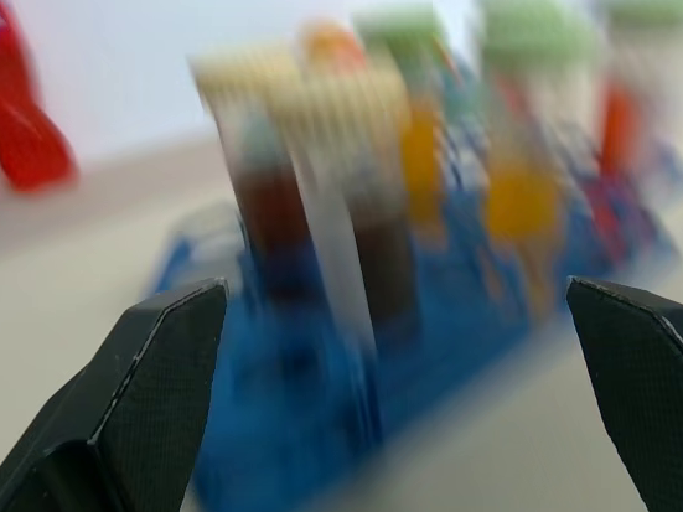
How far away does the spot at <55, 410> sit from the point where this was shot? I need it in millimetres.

61

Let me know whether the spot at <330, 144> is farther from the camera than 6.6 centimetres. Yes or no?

yes

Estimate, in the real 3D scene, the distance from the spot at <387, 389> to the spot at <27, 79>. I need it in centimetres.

46.8

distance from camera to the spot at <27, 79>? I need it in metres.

0.445

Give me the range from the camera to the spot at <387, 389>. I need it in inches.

5.7

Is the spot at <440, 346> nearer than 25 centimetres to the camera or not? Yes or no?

yes

